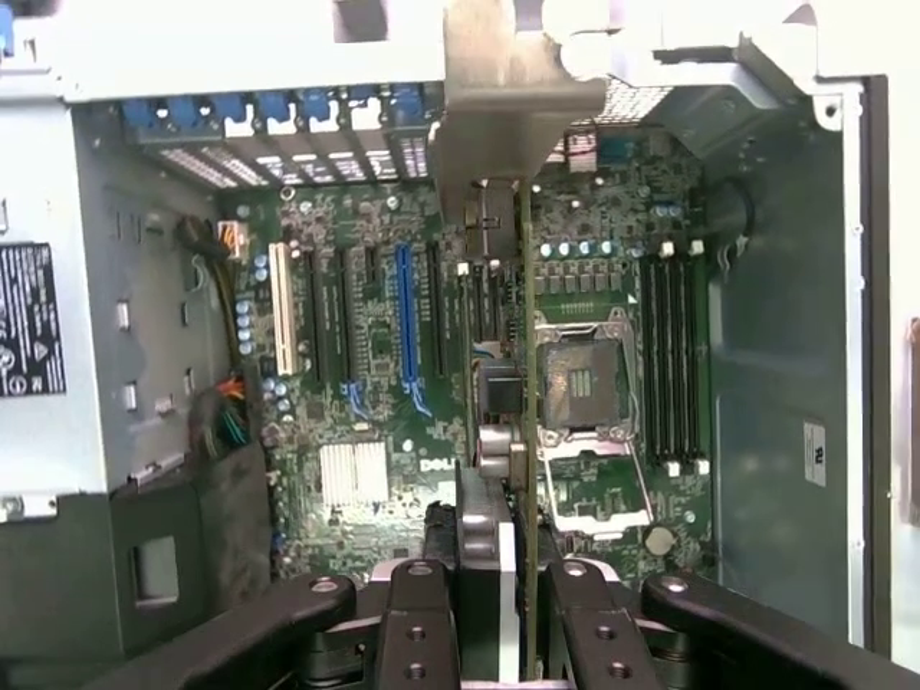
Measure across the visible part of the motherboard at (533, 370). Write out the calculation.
Actual size ≈ 30.9 cm
Endpoints: (261, 413), (706, 343)
Size in the image = √((706 - 261)² + (413 - 343)²) = 450 px
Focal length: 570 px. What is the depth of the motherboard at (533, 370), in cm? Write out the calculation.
Distance from the camera = focal length · actual size / size in the image = 570 · 30.9 / 450 = 39.1 cm
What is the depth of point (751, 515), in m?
0.35
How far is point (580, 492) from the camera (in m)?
0.39
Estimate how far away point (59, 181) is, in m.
0.23
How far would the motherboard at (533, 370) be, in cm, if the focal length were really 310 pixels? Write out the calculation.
Distance from the camera = focal length · actual size / size in the image = 310 · 30.9 / 450 = 21.3 cm
